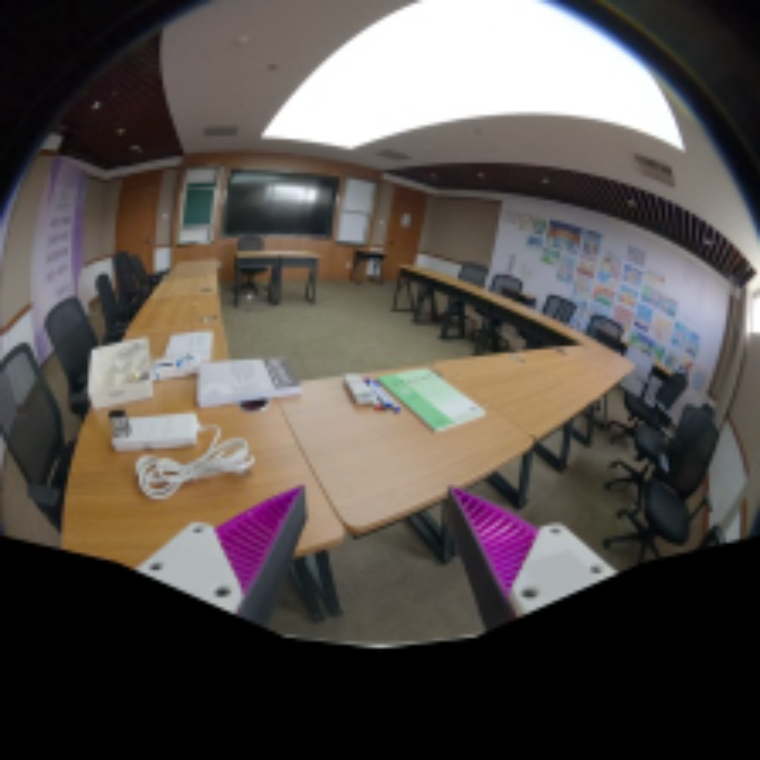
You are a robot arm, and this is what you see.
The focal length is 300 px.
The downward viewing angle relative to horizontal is 28 deg.
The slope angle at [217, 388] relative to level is 1 deg.
